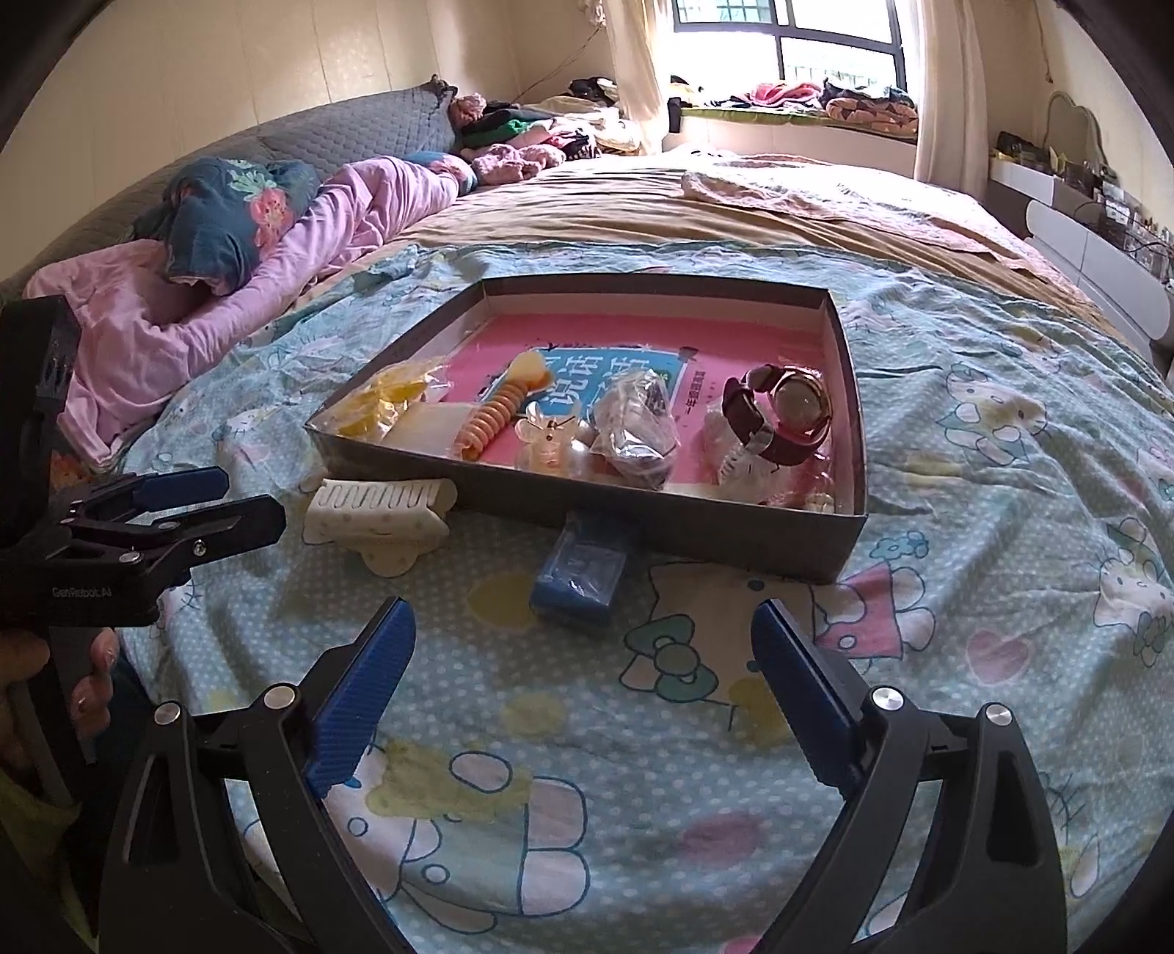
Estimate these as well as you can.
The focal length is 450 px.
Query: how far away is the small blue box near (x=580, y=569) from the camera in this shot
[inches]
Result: 6.4 in
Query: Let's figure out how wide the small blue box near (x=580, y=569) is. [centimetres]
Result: 2.8 cm
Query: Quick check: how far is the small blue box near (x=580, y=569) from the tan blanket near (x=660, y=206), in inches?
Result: 29.1 in
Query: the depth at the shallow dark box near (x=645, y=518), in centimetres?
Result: 17.3 cm
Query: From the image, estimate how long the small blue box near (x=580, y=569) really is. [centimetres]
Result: 4.3 cm
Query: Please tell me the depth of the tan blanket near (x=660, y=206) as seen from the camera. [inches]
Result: 26.6 in
